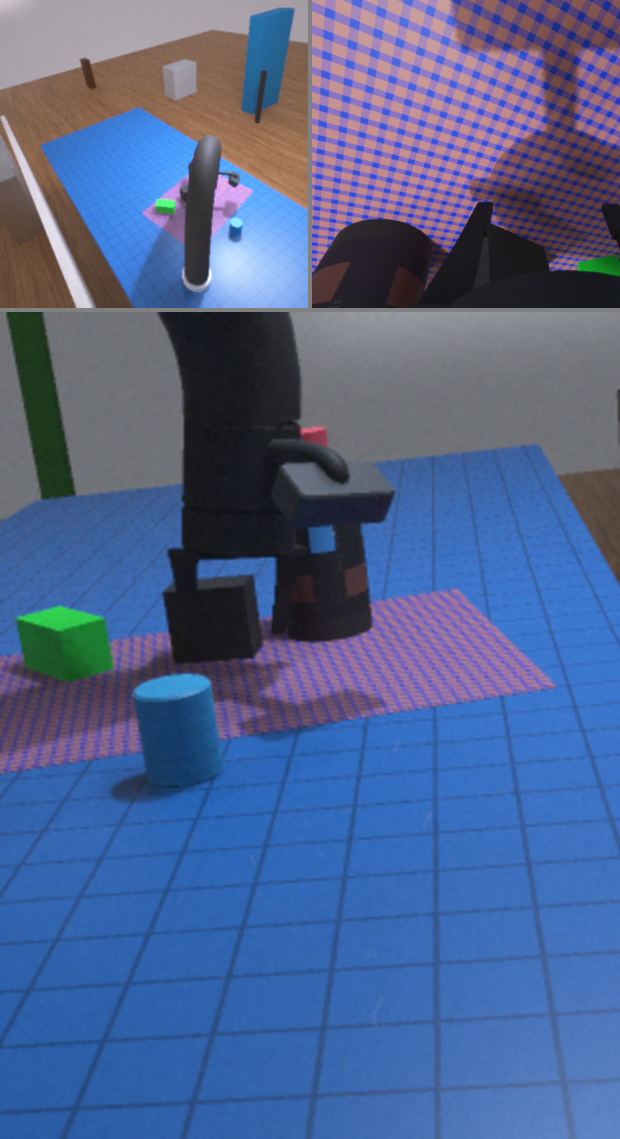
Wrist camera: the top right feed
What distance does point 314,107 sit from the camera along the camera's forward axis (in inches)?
5.17

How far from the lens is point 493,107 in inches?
4.83

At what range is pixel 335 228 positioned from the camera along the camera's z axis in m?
0.179

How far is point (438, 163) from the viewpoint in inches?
5.72

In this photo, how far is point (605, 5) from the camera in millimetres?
91

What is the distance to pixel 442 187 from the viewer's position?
15.5 centimetres

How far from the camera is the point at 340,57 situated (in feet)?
0.383
